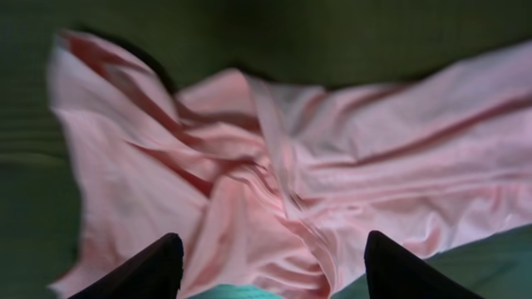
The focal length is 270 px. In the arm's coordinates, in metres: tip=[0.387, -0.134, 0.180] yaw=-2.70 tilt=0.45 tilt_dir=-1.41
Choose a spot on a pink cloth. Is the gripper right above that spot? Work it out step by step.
Pink cloth: at (259, 166)
Spot straight below the gripper: (243, 181)
Gap right in the picture ≈ 0.014 m
Gap up in the picture ≈ 0.014 m
Picture right, in the arm's axes = (cos(yaw), sin(yaw)) = (cos(-2.70), sin(-2.70)) = (-0.904, -0.427)
Picture up, in the arm's axes = (-sin(yaw), cos(yaw)) = (0.427, -0.904)
Move = gap right · picture right + gap up · picture up = 0.014 · (-0.904, -0.427) + 0.014 · (0.427, -0.904) = (-0.007, -0.019) m
Goal = tip + move = (0.387, -0.134) + (-0.007, -0.019) = (0.380, -0.153) m
Length of the move = √((-0.007)² + (-0.019)²) = 0.02025 m
Lined up (within 0.02 m)? 0.02025 ≥ 0.02, so no
